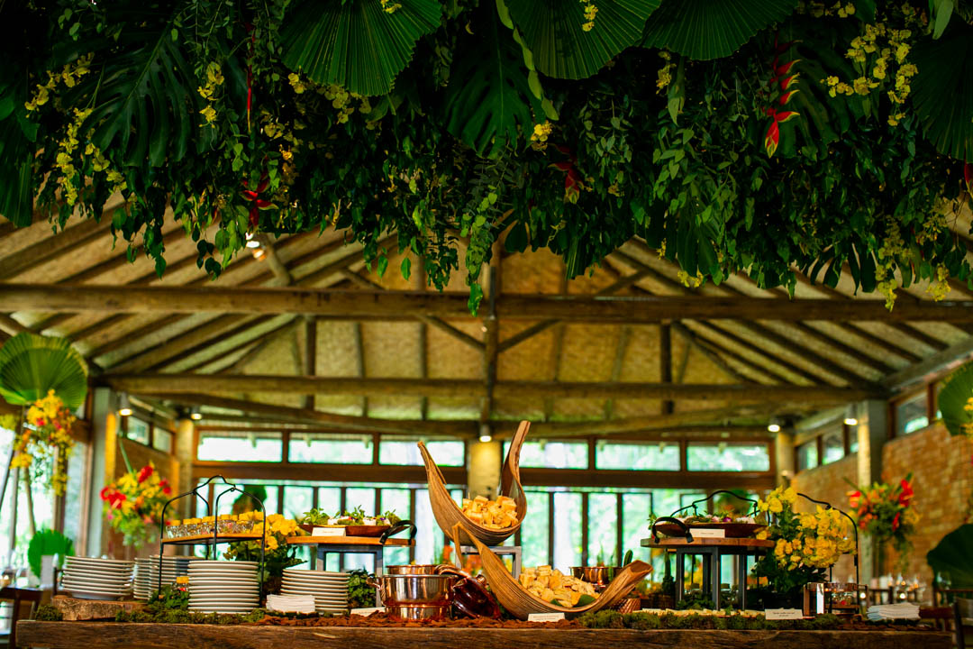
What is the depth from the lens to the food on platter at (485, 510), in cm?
407.4
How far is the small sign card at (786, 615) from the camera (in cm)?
347.9
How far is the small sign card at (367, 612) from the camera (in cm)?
346.2
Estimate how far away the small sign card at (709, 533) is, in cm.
456.2
